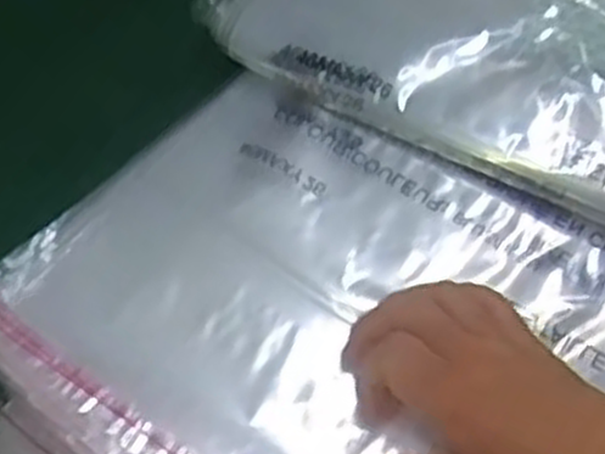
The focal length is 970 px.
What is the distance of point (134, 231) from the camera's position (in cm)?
49.4

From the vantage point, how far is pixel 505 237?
47.7 cm

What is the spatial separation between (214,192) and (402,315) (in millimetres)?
134

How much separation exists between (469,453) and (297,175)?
0.178 meters

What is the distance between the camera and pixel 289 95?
53.3 cm

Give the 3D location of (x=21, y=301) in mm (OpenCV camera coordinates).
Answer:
(-133, 35, 470)

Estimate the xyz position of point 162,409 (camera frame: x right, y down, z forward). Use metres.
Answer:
(-0.062, 0.082, 0.439)

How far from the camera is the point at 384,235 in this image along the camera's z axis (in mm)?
485

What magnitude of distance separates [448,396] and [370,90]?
7.15 inches

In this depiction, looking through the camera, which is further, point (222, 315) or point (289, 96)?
point (289, 96)

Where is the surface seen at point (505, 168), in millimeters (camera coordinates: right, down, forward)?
(103, -29, 487)

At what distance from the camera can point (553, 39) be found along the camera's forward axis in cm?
49.6

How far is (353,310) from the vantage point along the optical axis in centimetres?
46.3

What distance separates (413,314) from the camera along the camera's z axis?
0.419m

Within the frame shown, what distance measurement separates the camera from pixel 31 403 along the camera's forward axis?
439 millimetres

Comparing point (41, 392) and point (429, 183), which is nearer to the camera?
point (41, 392)

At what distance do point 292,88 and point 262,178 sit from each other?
0.059 metres

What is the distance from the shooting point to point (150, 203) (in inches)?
19.74

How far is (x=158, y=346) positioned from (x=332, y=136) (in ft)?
0.474

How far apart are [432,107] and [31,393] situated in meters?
0.238

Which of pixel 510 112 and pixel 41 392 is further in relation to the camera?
pixel 510 112
